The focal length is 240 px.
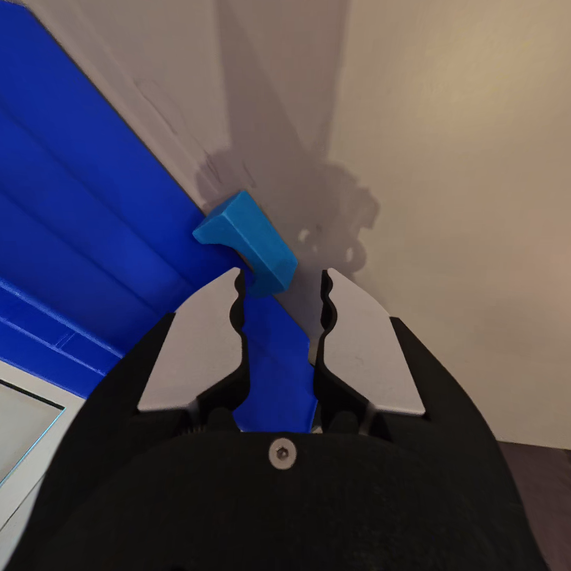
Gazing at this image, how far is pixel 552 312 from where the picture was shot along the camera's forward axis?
14.5 centimetres

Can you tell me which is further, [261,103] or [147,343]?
[261,103]

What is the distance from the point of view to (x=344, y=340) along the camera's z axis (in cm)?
8.2

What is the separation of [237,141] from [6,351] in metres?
0.26

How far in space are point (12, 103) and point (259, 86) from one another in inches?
3.75

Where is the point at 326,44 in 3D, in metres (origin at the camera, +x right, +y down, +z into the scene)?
(0.015, -0.092, 0.091)

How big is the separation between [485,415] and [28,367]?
445 mm

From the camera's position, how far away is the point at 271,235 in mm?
148

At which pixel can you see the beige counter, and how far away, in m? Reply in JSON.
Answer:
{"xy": [448, 185], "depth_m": 0.113}

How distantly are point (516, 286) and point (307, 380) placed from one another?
156mm

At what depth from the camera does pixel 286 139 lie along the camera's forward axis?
118 millimetres

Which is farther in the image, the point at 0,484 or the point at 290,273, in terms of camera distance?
the point at 0,484

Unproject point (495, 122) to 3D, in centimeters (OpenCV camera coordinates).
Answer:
(8.2, -6.4, 9.4)

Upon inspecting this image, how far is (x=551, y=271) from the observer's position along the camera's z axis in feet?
0.42

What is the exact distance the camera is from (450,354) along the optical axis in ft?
0.66

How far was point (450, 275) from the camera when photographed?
0.482 ft

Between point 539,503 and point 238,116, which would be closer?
point 238,116

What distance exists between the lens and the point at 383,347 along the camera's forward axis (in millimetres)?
80
